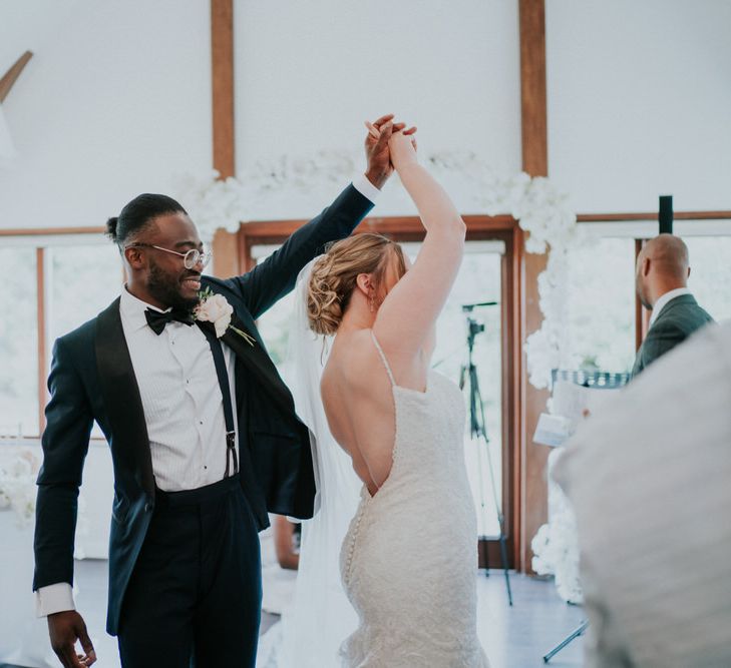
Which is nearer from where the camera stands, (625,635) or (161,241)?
(625,635)

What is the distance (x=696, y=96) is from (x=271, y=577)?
439 cm

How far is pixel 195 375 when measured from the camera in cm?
176

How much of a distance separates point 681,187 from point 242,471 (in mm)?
4051

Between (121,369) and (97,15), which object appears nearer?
(121,369)

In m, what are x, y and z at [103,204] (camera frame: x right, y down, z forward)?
(-2.02, -1.00, 5.08)

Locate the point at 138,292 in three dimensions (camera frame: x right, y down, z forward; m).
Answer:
(-0.63, -0.11, 1.84)

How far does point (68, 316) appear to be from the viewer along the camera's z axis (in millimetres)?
5312

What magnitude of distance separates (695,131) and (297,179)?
2.77 m

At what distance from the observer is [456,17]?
4762 millimetres

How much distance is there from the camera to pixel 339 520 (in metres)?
1.95

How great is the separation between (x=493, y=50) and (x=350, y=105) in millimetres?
1098

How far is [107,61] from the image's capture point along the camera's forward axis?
5.08 meters

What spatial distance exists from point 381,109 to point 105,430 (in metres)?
3.74

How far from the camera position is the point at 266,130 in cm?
493

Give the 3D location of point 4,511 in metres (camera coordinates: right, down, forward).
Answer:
(-1.74, 0.86, 3.18)

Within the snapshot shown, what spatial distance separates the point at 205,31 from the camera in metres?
4.98

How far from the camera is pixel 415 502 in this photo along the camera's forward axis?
4.82ft

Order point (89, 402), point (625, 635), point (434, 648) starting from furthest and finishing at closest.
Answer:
1. point (89, 402)
2. point (434, 648)
3. point (625, 635)

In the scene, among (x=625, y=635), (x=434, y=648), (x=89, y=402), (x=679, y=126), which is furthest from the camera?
(x=679, y=126)

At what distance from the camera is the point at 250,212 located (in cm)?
462

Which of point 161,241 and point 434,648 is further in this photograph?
point 161,241

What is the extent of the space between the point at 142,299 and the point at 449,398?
2.95 ft
